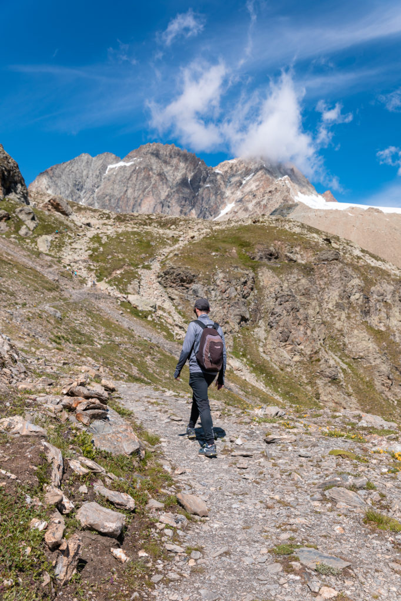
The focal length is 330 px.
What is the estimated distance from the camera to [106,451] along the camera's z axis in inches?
313

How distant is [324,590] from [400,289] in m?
72.5

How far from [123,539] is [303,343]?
51567 millimetres

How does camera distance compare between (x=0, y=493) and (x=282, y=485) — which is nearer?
(x=0, y=493)

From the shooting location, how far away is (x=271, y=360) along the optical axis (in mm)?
50000

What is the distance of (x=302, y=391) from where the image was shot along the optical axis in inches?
1823

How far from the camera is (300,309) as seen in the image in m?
57.4

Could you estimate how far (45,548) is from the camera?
14.5ft

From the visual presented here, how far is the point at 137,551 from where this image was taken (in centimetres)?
541

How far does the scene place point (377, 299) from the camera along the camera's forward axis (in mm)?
63000

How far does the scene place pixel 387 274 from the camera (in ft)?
224

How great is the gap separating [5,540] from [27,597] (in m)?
0.75

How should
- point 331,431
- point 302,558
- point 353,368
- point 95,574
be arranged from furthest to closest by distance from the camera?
point 353,368, point 331,431, point 302,558, point 95,574

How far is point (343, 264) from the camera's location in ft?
218

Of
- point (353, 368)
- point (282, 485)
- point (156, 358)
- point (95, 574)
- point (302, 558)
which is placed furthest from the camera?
point (353, 368)

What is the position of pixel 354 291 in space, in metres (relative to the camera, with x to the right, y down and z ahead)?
(29.99, -1.66, 63.44)

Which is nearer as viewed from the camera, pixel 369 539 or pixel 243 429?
pixel 369 539

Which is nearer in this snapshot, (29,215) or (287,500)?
(287,500)

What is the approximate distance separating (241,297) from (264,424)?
43.9 metres

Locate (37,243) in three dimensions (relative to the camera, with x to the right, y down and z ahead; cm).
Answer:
(-3022, -1055, 6069)

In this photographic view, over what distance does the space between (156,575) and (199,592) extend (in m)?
0.69

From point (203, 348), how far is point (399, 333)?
62179 mm

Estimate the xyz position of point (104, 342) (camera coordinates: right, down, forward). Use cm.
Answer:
(-870, 383, 2972)
